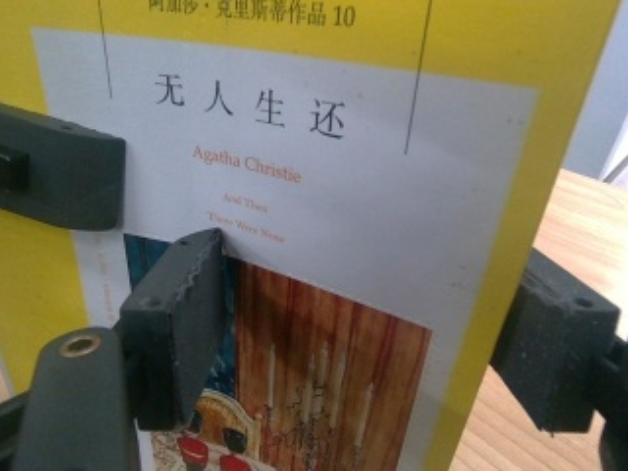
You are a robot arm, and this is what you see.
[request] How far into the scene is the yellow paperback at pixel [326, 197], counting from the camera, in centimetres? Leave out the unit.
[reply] 8.2
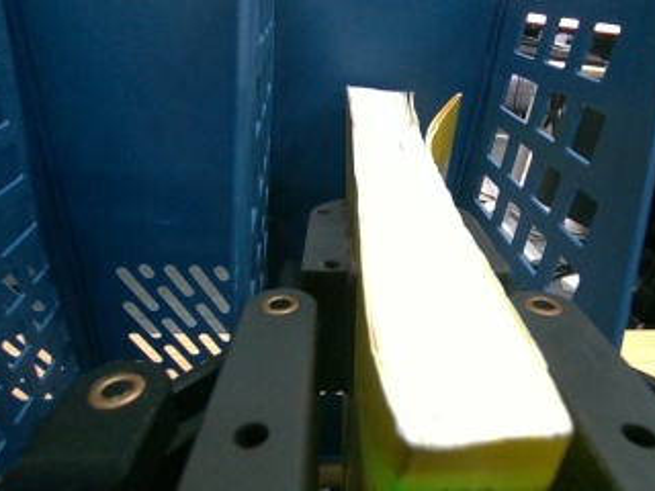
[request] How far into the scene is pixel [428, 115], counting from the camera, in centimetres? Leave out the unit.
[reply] 17.4
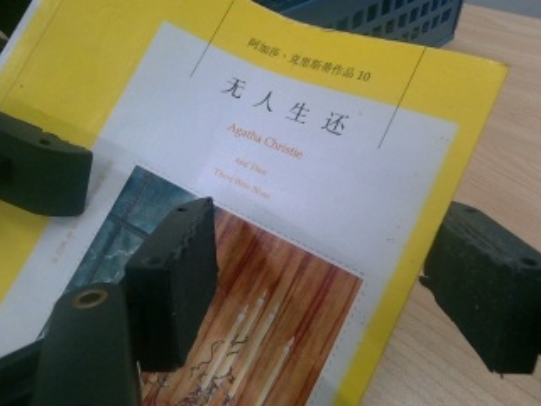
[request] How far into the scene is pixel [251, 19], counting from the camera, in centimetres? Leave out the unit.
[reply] 13.1
